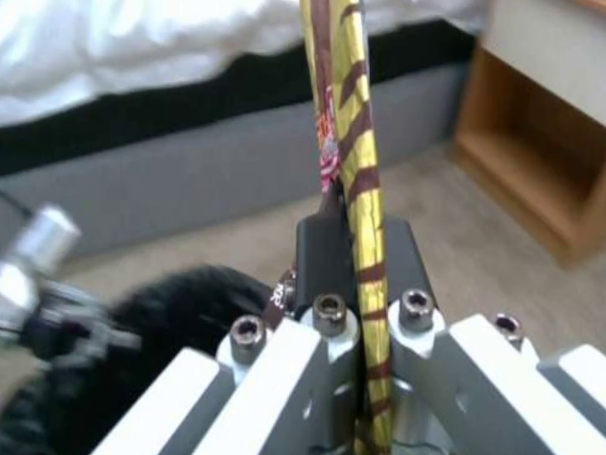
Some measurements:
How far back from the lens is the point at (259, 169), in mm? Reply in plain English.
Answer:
From the lens, the point at (259, 169) is about 933 mm away.
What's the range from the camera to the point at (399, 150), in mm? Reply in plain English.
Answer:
The point at (399, 150) lies at roughly 1157 mm from the camera.
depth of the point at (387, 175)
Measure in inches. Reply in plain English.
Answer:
Relative to the camera, the point at (387, 175) sits at a depth of 44.9 in.
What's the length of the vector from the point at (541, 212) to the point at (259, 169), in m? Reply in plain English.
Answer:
The 3D distance between the point at (541, 212) and the point at (259, 169) comes to 0.699 m.
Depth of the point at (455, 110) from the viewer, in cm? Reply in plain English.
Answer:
The point at (455, 110) has a depth from the camera of 122.3 cm.
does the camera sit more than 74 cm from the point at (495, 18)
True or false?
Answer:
true
